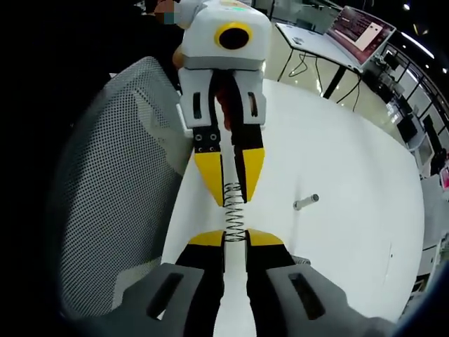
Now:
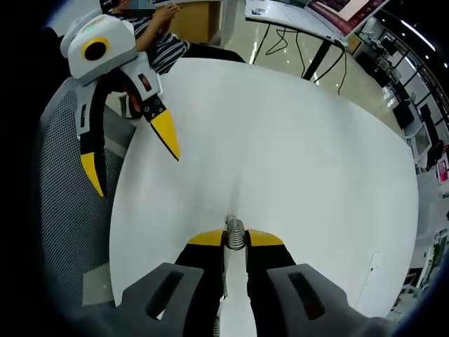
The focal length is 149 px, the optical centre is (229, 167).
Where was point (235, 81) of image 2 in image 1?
[290, 99]
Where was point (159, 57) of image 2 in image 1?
hidden
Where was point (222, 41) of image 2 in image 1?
hidden
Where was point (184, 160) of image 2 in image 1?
hidden
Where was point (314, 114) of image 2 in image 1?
[347, 131]
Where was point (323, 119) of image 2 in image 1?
[353, 134]
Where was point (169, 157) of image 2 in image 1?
hidden
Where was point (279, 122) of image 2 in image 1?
[326, 135]
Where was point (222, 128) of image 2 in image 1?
[289, 135]
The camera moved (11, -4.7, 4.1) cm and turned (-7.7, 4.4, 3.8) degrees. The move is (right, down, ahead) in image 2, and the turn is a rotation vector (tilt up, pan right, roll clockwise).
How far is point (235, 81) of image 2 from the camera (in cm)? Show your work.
Same point in image 1: (290, 99)
Lens distortion: too large to triangulate
Depth by eye ≈ 28.3 cm
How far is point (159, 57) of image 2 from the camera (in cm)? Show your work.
Same point in image 1: hidden, so can't triangulate
Depth by eye ≈ 50.6 cm
